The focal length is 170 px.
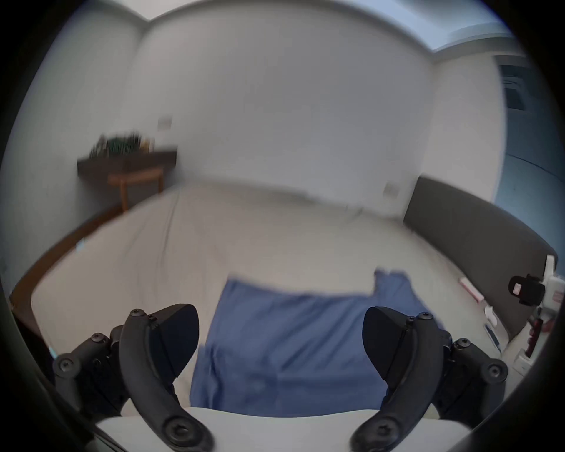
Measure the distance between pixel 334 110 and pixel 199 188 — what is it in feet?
3.90

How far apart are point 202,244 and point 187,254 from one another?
7.1 centimetres

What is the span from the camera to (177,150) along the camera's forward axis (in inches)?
47.75

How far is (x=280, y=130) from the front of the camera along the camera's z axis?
3.814 ft

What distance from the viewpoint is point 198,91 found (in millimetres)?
985

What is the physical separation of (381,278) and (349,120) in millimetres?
1196

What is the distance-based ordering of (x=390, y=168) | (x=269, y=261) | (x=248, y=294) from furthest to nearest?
1. (x=390, y=168)
2. (x=269, y=261)
3. (x=248, y=294)

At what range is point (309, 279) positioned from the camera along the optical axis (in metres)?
0.50

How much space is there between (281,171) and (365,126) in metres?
0.81

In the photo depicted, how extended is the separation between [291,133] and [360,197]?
809mm

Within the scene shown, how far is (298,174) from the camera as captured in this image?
131.4 cm

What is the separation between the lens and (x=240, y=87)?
99.4 cm

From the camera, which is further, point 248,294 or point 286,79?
point 286,79

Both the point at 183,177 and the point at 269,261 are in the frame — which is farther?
the point at 183,177

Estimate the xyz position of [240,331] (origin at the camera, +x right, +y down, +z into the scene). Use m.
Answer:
(-0.089, 0.222, 0.303)

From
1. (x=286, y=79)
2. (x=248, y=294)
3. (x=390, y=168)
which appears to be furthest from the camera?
(x=390, y=168)

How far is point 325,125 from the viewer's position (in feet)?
3.71

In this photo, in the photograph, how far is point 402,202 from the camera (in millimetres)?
1373

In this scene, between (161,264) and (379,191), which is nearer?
(161,264)

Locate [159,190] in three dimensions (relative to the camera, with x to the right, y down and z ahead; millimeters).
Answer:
(-934, -275, 1036)

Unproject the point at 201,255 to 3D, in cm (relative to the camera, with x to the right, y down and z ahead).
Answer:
(-26.1, 9.1, 49.4)

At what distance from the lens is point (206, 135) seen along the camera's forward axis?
1.17 m

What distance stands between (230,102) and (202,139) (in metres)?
0.39
